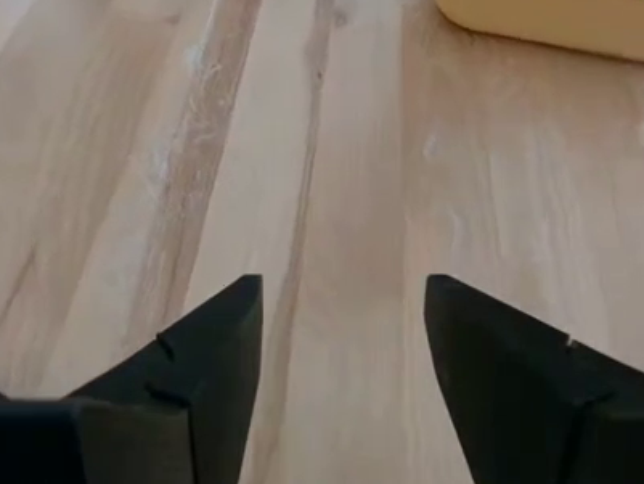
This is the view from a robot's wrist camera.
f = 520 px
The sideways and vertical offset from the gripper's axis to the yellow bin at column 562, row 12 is 15.0 cm to the right and 5.5 cm up.
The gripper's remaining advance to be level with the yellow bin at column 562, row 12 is 23.3 cm.
